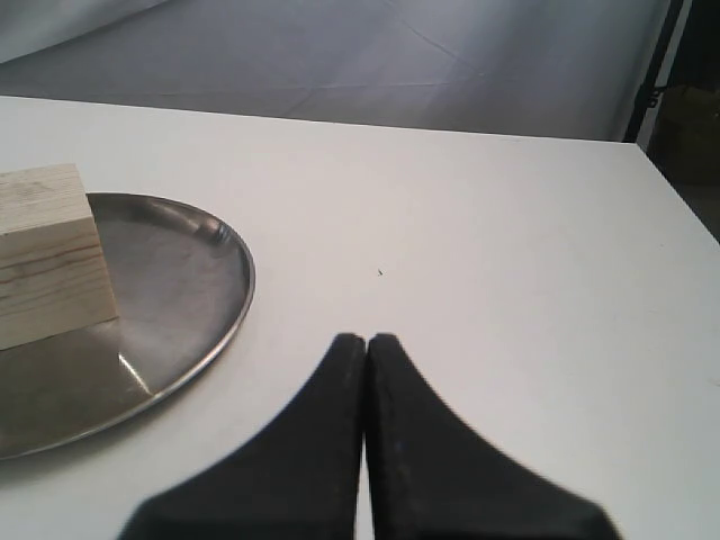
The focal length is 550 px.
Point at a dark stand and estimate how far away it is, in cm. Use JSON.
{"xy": [658, 66], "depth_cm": 105.1}
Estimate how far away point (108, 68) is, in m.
1.07
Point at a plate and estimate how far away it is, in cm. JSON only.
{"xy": [191, 281], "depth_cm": 40.7}
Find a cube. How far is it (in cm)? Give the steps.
Position in the image: (45, 253)
Edges: (32, 169), (59, 334)
Apparent span = sqrt((59 - 32)^2 + (334 - 169)^2) = 167 px
Physical span ≈ 10.8 cm
Depth = focal length * physical span / apparent span = 550 * 10.8 / 167 = 35.6 cm
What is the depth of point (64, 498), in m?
0.27
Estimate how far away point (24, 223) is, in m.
0.32
